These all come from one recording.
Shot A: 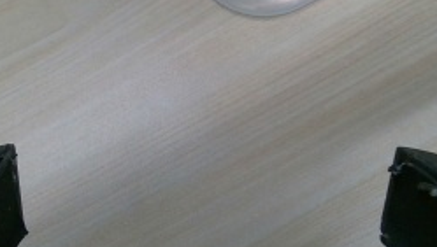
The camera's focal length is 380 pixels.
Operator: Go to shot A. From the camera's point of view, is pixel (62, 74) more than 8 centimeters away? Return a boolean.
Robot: true
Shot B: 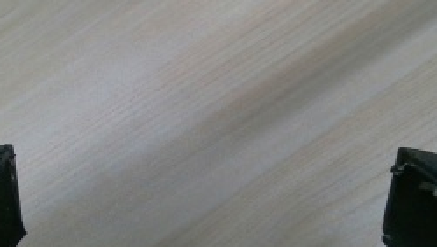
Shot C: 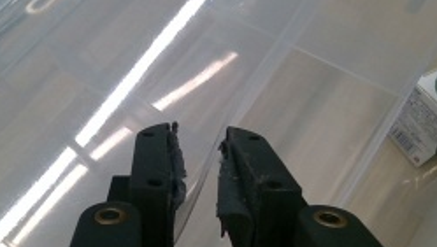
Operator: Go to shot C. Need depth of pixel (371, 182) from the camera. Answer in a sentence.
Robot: Looking through the camera, pixel (371, 182) is about 31.2 centimeters away.
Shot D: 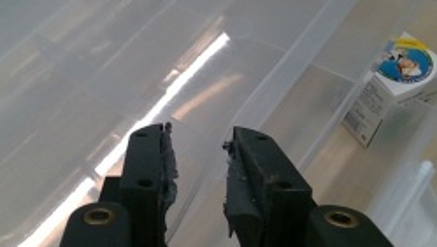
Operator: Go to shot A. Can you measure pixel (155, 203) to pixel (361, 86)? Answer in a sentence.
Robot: In the real scene, pixel (155, 203) and pixel (361, 86) are separated by 9.4 centimeters, point to point.
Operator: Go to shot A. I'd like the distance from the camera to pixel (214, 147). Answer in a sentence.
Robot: From the look of it, pixel (214, 147) is 15.2 centimeters from the camera.
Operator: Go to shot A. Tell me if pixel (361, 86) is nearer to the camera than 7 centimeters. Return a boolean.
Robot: false
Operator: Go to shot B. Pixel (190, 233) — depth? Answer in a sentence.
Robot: Seen from the camera, pixel (190, 233) lies at a depth of 13.3 centimeters.
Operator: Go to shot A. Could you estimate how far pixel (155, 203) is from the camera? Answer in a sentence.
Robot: The distance from the camera to pixel (155, 203) is 14.4 centimeters.
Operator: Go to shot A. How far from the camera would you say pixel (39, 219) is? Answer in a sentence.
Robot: The camera sees pixel (39, 219) at a depth of 14.2 centimeters.
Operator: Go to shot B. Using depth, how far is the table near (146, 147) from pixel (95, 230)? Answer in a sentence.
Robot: The segment joining the table near (146, 147) and pixel (95, 230) has a length of 3.6 centimeters.
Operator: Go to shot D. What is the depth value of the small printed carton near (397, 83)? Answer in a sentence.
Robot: The small printed carton near (397, 83) sits 26.5 centimeters from the camera.
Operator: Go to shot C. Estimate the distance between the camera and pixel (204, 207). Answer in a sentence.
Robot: Pixel (204, 207) is at a depth of 30.4 centimeters.
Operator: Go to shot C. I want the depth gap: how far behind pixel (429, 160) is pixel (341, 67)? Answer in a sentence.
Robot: The range offset of pixel (341, 67) beyond pixel (429, 160) is 7.0 centimeters.
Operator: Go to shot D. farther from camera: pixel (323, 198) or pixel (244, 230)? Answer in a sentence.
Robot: Of pixel (323, 198) and pixel (244, 230), the more remote from the camera is pixel (323, 198).
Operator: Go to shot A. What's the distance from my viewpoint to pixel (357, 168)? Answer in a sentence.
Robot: Pixel (357, 168) is at a depth of 14.9 centimeters.
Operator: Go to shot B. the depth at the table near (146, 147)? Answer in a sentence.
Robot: The estimated depth of the table near (146, 147) from the camera is 14.4 centimeters.
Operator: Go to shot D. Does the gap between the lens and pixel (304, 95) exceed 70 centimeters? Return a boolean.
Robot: false
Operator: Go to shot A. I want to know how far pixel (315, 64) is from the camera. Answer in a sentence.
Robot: The distance from the camera to pixel (315, 64) is 16.5 centimeters.
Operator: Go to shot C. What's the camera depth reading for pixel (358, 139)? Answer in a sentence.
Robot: The photo places pixel (358, 139) at a depth of 33.1 centimeters.
